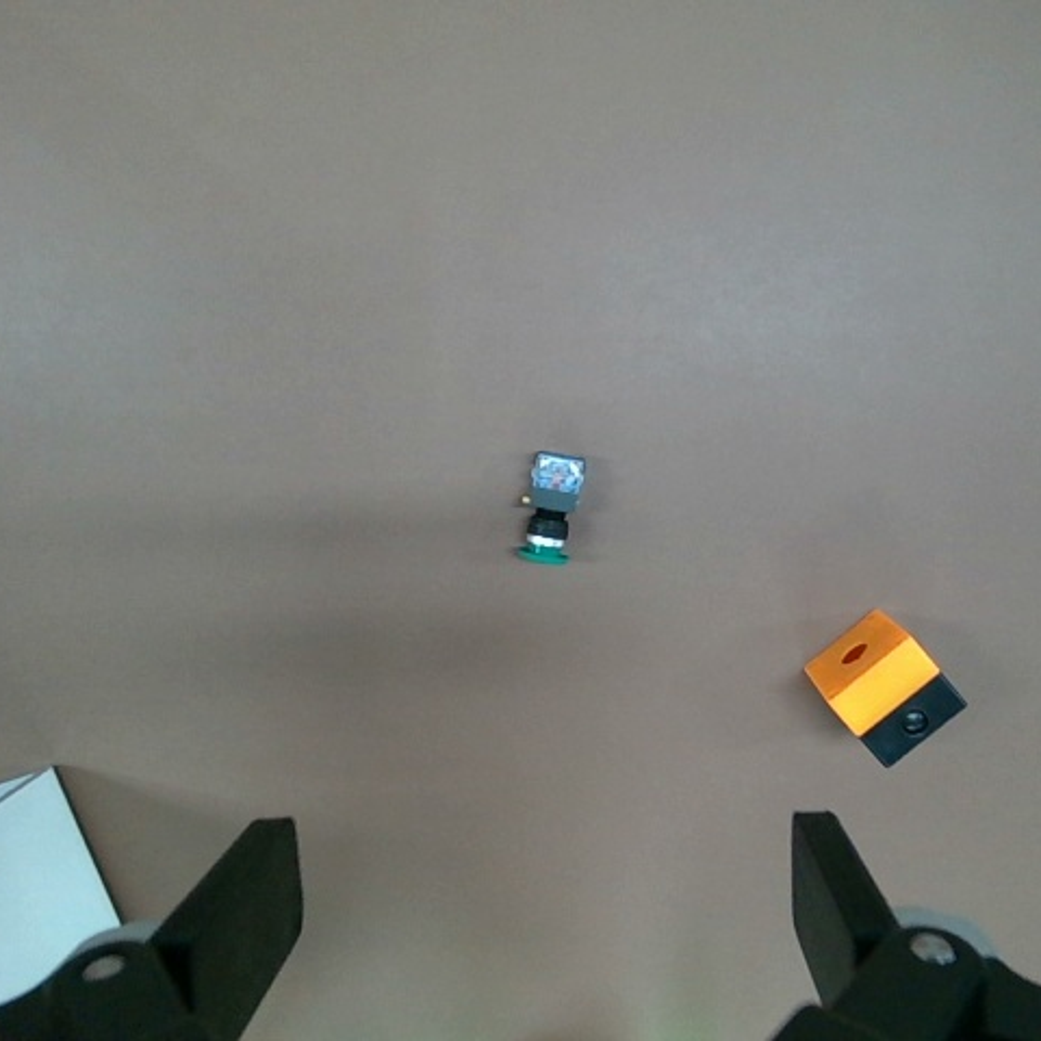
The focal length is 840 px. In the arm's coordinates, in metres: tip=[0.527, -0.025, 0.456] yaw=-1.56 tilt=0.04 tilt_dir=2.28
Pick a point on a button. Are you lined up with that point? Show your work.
Button: at (549, 506)
Going straight down, the gripper lands at: (600, 515)
Gap right in the picture ~ -0.035 m
Gap up in the picture ~ 0.010 m
Picture right, in the arm's axes = (cos(yaw), sin(yaw)) = (cos(-1.56), sin(-1.56)) = (0.011, -1.000)
Picture up, in the arm's axes = (-sin(yaw), cos(yaw)) = (1.000, 0.011)
Move = gap right * picture right + gap up * picture up = -0.035 * (0.011, -1.000) + 0.010 * (1.000, 0.011) = (0.010, 0.035) m
Target = tip + move = (0.527, -0.025) + (0.010, 0.035) = (0.537, 0.010) m
Distance to move = sqrt(0.010**2 + 0.035**2) = 0.036 m
Lined up (within 0.02 m)? 0.036 >= 0.02, so no
